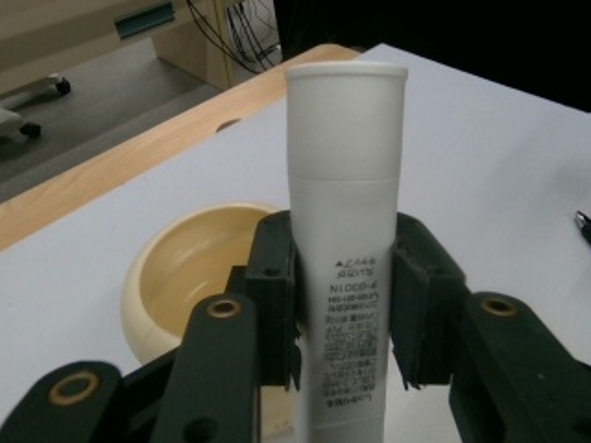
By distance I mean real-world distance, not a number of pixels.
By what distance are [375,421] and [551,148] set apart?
1.307 feet

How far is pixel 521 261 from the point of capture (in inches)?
11.92

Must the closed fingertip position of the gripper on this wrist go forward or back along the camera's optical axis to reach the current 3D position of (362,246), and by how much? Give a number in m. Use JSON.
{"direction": "back", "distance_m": 0.029}

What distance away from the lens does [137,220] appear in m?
0.350

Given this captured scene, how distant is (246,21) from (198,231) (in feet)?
6.094

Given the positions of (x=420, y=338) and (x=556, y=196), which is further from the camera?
(x=556, y=196)

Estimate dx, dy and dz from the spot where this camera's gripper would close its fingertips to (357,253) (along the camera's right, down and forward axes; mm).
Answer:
(3, 0, -29)

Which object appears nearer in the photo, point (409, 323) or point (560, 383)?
point (560, 383)

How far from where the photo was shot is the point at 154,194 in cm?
37.2

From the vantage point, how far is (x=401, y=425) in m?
0.226

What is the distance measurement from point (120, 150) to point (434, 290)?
18.10 inches

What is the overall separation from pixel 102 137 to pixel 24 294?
1.388 meters

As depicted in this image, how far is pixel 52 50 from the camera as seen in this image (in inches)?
48.35

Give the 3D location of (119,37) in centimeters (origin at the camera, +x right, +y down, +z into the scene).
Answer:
(-60.1, -62.7, 134.7)

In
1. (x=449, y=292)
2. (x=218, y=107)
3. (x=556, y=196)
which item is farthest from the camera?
(x=218, y=107)

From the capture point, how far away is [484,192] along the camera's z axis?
356 millimetres

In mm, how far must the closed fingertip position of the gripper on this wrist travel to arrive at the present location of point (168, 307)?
118

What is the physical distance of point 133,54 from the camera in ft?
6.674

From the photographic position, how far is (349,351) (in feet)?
0.289

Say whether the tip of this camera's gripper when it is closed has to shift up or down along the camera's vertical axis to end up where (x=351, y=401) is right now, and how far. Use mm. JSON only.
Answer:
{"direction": "down", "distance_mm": 35}

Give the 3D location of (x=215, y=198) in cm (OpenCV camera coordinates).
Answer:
(-7.3, -2.1, 36.5)

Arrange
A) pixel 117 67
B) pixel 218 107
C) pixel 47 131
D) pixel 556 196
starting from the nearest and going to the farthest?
pixel 556 196 → pixel 218 107 → pixel 47 131 → pixel 117 67

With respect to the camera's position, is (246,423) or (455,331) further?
(455,331)

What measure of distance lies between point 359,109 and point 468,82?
19.02 inches

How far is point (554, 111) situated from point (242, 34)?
1.582 m

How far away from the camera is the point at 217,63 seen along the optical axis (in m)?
1.683

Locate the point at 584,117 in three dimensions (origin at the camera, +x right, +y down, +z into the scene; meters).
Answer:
(0.311, -0.112, 0.428)
